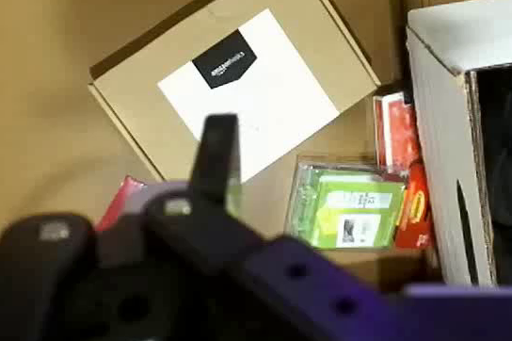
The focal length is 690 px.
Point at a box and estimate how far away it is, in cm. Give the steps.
Pixel: (254, 55)
Opposite edges: (133, 147), (336, 12)
Apparent span = √((336 - 133)² + (147 - 12)²) = 244 px
Physical span ≈ 23.0 cm
Distance from the camera = focal length × physical span / apparent span = 690 × 23.0 / 244 = 65.0 cm
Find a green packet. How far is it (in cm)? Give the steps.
Pixel: (346, 198)
Opposite edges: (290, 198), (398, 214)
Apparent span = √((398 - 290)² + (214 - 198)²) = 109 px
Physical span ≈ 11.4 cm
Distance from the camera = focal length × physical span / apparent span = 690 × 11.4 / 109 = 72.2 cm
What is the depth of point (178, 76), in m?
0.65
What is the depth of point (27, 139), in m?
0.68
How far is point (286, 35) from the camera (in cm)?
66.4
